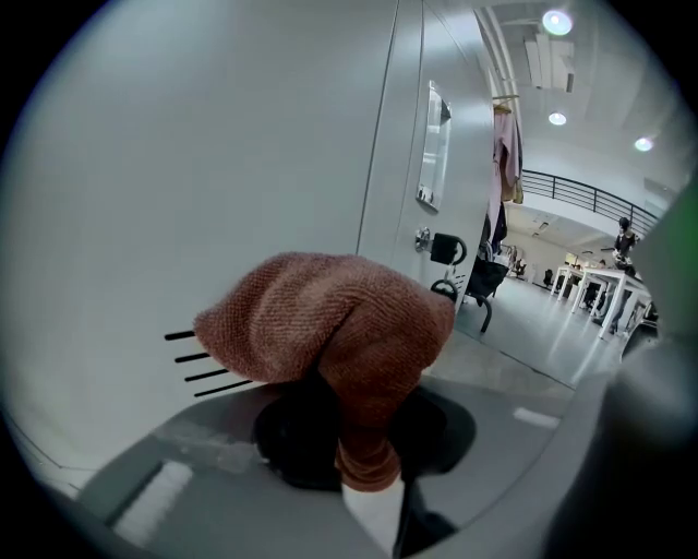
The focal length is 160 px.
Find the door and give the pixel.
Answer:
(218,163)

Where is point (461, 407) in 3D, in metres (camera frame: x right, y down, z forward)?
(0.039, 0.045, 0.043)

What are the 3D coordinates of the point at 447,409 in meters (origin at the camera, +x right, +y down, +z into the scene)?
(0.035, 0.047, 0.046)

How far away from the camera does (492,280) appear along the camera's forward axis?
68.1cm

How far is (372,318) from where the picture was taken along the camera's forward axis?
68 millimetres

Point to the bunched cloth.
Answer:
(327,321)

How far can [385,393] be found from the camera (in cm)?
6.3

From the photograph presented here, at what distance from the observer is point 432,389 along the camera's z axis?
0.196 feet

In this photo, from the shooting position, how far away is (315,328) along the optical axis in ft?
0.215

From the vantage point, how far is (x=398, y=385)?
63 millimetres

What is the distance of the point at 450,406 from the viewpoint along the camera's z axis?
46 millimetres

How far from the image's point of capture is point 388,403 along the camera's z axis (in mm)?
63
